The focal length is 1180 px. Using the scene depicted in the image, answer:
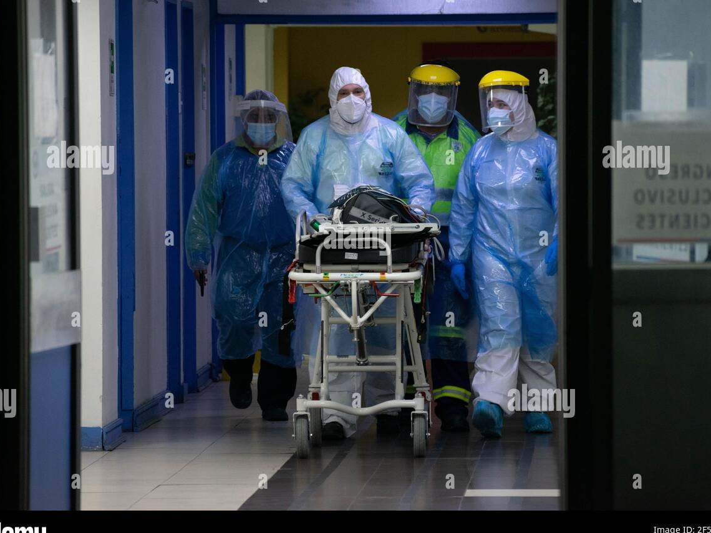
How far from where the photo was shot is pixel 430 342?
541 cm

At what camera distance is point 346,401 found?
5.22 m

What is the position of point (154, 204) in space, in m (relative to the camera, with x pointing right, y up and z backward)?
(-0.97, 0.30, -5.70)

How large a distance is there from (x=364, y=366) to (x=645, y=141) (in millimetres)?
2323

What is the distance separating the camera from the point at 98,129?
4854mm

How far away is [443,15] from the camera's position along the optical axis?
20.9 ft

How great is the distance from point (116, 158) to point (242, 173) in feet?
2.29

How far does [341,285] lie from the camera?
15.3ft

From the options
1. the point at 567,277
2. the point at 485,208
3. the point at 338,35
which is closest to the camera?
the point at 567,277

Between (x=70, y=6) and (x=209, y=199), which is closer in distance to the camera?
(x=70, y=6)

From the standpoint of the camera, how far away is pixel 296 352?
18.4 ft

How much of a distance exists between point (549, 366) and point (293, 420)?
1186mm

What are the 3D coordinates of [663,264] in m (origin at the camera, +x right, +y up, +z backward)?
(0.74, 0.00, -2.83)

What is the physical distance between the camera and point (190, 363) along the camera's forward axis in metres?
6.49

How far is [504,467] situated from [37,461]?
7.11 ft

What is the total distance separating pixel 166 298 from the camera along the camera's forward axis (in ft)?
19.7

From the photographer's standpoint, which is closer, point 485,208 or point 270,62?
point 485,208

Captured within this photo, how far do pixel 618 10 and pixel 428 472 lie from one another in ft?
7.48

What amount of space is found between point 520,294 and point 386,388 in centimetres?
75

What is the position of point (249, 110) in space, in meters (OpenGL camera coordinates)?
(-0.50, 0.74, -5.60)

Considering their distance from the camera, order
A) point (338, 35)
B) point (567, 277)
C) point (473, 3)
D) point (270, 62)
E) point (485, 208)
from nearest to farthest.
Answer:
point (567, 277)
point (485, 208)
point (473, 3)
point (270, 62)
point (338, 35)

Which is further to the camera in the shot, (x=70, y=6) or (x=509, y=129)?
(x=509, y=129)

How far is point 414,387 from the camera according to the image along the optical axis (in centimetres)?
535
